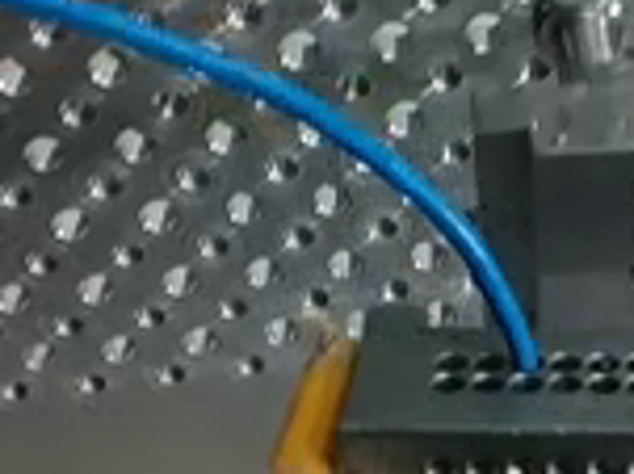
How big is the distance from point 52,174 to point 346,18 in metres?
0.079

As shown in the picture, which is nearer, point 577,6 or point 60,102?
point 577,6

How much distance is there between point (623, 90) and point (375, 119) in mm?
133

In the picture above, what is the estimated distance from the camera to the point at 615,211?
153mm

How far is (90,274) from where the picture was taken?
320mm

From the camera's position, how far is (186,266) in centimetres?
31.6

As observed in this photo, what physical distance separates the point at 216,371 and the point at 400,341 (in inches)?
8.52

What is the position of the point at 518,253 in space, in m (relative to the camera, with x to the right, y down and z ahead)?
(0.026, 0.002, 0.162)

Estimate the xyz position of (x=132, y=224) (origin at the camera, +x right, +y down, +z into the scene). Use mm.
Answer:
(-42, -3, 309)

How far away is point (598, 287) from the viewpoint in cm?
16.1

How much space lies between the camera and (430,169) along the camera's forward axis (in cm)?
29.3

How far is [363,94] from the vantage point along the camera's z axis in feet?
0.922

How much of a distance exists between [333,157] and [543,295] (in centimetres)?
13.5

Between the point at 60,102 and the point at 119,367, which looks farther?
the point at 119,367

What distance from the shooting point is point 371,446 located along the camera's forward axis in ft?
0.381

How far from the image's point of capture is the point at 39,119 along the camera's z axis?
0.292 m

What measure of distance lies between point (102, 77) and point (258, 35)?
3.6 cm

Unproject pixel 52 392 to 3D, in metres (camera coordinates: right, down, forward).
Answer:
(-0.067, 0.040, 0.345)

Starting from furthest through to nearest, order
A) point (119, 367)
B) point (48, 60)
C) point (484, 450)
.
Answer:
point (119, 367), point (48, 60), point (484, 450)

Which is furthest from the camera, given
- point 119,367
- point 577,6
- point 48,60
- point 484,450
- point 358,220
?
point 119,367

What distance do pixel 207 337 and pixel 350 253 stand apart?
46 millimetres

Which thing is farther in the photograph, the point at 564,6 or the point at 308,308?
the point at 308,308

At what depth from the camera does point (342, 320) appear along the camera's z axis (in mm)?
324
